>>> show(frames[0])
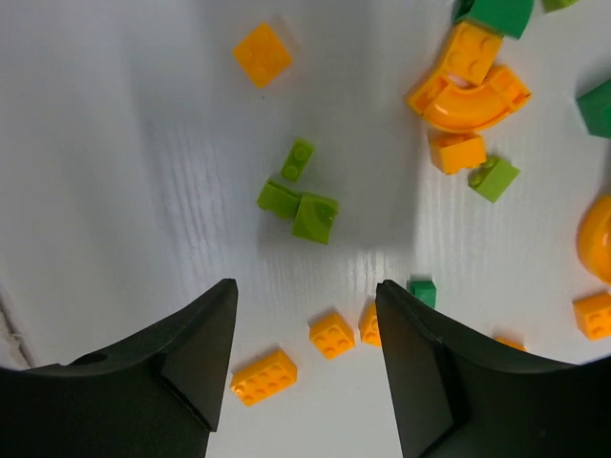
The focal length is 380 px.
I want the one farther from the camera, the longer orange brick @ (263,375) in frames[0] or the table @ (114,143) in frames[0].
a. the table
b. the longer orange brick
b
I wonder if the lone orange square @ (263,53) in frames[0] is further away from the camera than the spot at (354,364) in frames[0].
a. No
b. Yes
a
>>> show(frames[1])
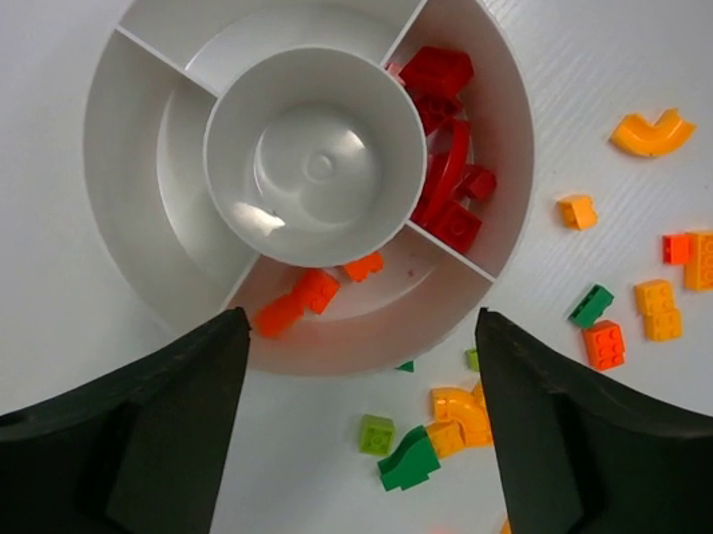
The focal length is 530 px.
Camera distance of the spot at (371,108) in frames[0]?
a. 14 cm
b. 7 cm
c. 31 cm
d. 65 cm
a
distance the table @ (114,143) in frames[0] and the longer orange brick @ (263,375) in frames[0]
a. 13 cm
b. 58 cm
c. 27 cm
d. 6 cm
a
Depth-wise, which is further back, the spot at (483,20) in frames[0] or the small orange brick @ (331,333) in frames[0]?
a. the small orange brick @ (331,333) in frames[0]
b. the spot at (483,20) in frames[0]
a
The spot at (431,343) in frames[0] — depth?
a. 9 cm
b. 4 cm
a
